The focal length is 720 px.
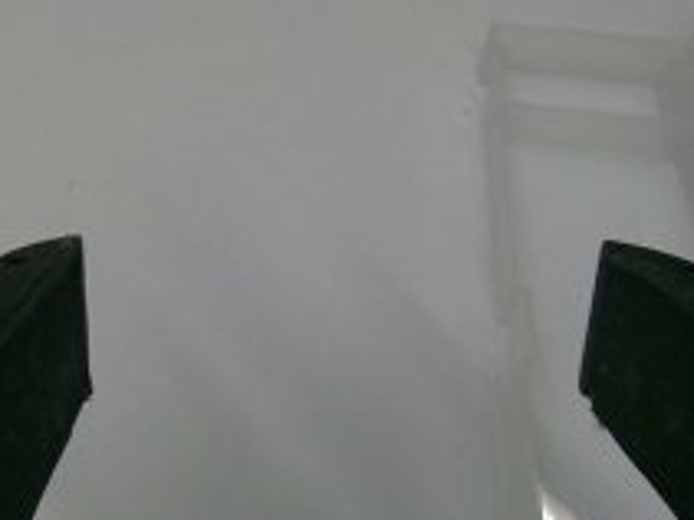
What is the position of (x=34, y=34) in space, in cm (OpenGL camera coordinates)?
(-12.5, 9.0, -27.0)

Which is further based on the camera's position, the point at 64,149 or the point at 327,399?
the point at 64,149

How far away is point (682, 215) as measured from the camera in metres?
0.253

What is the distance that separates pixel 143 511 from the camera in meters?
0.177

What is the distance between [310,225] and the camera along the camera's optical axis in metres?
0.233

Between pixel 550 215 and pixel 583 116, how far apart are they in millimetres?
46

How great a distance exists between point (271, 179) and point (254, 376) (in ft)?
0.238

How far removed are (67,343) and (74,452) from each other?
111 millimetres

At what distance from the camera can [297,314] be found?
0.704ft

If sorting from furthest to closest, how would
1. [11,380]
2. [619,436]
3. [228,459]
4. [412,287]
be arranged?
[412,287]
[228,459]
[619,436]
[11,380]

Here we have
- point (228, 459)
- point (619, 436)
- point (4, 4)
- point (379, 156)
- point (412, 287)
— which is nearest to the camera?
point (619, 436)

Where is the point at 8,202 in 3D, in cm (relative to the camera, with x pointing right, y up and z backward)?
(-11.2, 1.9, -22.4)

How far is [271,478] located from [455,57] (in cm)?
18.1

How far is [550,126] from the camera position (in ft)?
0.885

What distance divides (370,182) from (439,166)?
26 millimetres

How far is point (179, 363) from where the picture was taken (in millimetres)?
201

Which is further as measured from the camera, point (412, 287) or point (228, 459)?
point (412, 287)

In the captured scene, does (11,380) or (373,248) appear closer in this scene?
(11,380)

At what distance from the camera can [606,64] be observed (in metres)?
0.286

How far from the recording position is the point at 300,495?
0.185m

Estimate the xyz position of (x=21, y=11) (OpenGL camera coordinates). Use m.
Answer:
(-0.135, 0.103, -0.277)

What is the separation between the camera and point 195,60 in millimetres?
271

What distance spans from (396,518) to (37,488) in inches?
4.84
